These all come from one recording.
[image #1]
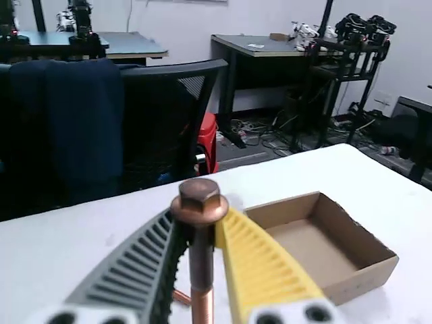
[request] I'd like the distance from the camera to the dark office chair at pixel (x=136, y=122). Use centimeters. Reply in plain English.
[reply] Its depth is about 64 cm.
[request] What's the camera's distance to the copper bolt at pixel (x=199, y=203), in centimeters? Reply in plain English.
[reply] 10 cm, roughly.
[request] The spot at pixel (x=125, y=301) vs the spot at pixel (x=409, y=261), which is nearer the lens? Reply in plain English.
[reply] The spot at pixel (x=125, y=301) is closer.
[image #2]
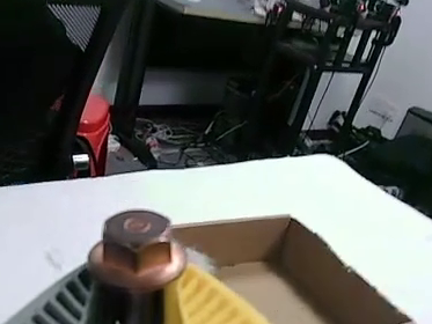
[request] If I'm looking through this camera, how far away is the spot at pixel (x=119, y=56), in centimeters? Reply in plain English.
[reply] I'd say 225 cm.
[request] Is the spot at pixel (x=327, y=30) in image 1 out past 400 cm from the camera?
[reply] no
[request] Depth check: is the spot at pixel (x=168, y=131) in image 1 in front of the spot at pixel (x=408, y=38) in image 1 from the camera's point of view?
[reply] yes
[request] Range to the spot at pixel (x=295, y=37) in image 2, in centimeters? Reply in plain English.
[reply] 235 cm from the camera.
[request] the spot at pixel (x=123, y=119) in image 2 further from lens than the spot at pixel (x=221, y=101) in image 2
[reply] no
